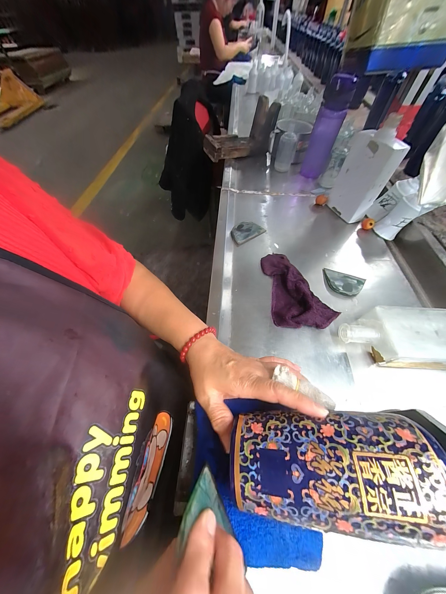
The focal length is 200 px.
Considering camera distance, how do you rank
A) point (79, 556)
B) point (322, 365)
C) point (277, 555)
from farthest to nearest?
point (322, 365) → point (277, 555) → point (79, 556)

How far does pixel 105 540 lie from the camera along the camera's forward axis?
6.04 inches

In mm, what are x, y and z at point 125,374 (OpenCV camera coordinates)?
(-96, 77, 197)

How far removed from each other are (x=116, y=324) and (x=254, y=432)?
0.567 feet

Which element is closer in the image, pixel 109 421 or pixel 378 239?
pixel 109 421

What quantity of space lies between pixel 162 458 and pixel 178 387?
9.1 centimetres

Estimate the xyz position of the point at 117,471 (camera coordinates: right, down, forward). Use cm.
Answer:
(-9.2, 15.3, 17.5)

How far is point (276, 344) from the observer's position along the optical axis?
0.339 meters

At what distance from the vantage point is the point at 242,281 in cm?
41.7

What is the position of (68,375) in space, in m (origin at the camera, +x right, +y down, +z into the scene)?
(-0.119, 0.061, 0.155)

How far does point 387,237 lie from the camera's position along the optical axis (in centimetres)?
50.9

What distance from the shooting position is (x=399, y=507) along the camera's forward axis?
135 mm

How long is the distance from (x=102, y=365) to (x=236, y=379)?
130mm

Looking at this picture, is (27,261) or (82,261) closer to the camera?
(27,261)

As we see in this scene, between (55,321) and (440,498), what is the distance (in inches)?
11.71

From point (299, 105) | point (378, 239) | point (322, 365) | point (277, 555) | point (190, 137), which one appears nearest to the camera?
point (277, 555)

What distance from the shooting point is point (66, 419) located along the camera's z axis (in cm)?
15.0

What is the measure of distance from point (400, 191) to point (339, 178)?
0.475ft

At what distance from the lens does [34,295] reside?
150mm

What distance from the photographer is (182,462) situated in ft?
0.787

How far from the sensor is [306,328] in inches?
14.27

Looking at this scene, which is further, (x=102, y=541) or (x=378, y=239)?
(x=378, y=239)

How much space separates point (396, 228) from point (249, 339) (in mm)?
481
